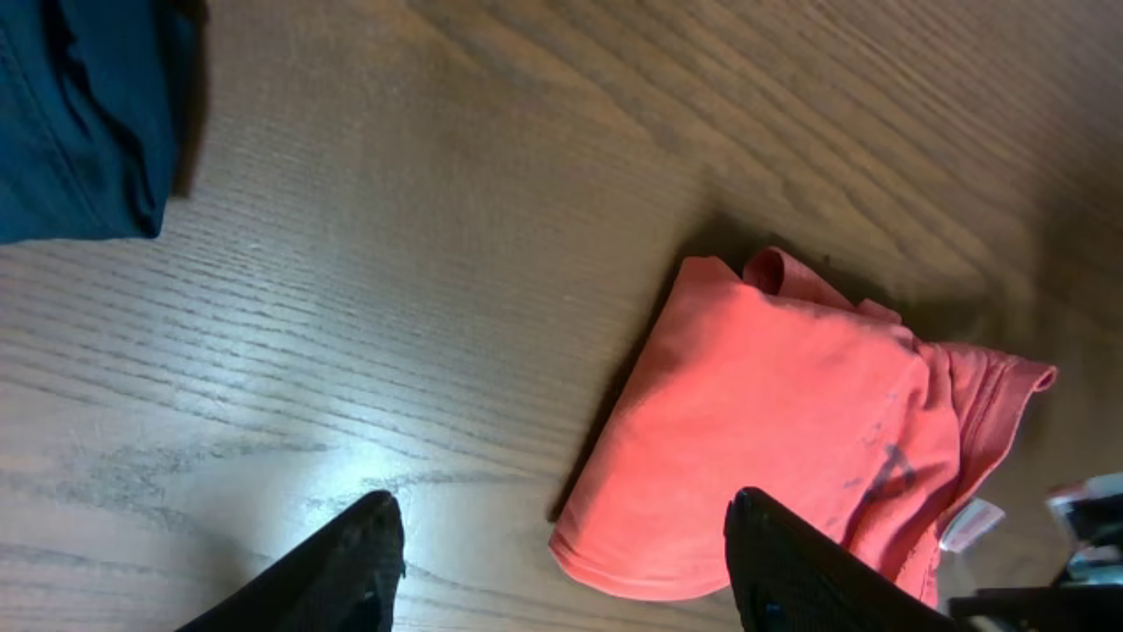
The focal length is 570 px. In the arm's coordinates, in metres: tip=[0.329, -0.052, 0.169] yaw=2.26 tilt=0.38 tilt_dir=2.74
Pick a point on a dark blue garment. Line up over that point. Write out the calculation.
Dark blue garment: pixel (95, 53)
Spot straight below the gripper: (432, 283)
Gap right in the image ~ -0.100 m
Gap up in the image ~ 0.086 m
Image right, in the arm's axes = (cos(yaw), sin(yaw)) = (cos(2.26), sin(2.26)) = (-0.636, 0.772)
Image up, in the arm's axes = (-sin(yaw), cos(yaw)) = (-0.772, -0.636)
Move = gap right * image right + gap up * image up = -0.100 * (-0.636, 0.772) + 0.086 * (-0.772, -0.636) = (-0.003, -0.132) m
New position = tip + move = (0.329, -0.052) + (-0.003, -0.132) = (0.326, -0.184) m
Length of the move = sqrt((-0.003)**2 + (-0.132)**2) = 0.132 m
Lined up before the move (within 0.02 m)? 0.132 >= 0.02, so no
